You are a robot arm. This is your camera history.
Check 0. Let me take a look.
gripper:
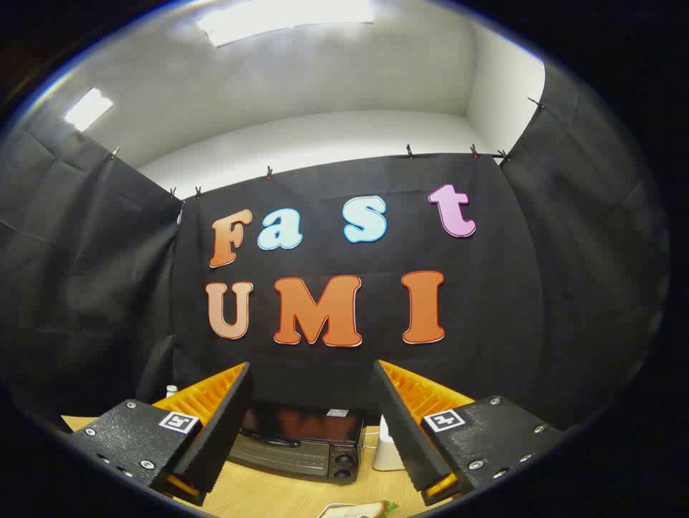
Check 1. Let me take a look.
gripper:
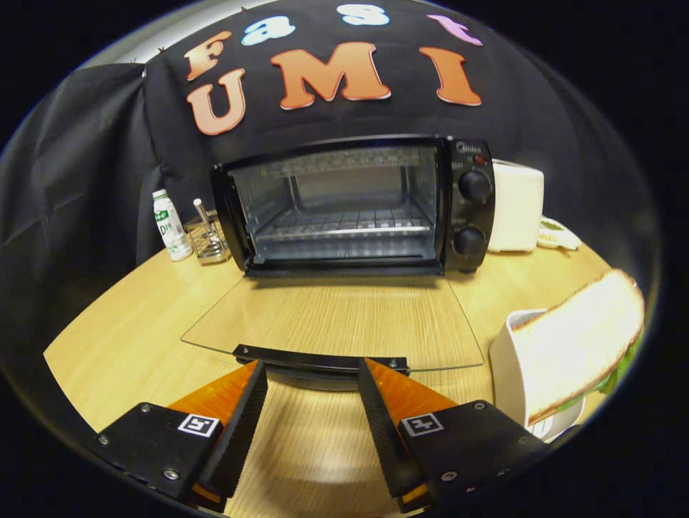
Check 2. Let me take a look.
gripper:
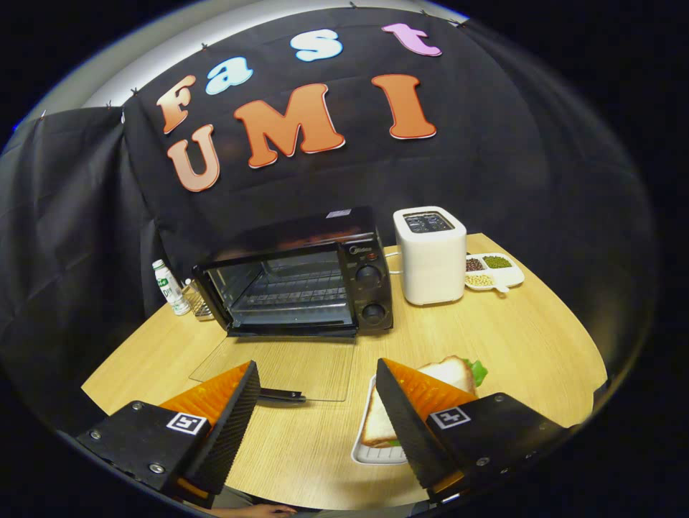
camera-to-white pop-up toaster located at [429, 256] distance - 376 mm
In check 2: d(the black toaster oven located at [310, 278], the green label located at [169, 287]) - 382 mm
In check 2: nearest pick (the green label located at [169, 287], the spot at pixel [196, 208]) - the green label located at [169, 287]
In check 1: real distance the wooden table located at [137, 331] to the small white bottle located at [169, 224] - 263 mm
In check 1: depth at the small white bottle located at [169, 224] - 381 mm
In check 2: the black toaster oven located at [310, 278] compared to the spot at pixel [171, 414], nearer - the spot at pixel [171, 414]
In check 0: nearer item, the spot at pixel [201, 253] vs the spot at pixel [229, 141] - the spot at pixel [201, 253]
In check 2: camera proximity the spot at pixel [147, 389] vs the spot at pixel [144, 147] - the spot at pixel [147, 389]
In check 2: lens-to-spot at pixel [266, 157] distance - 706 mm
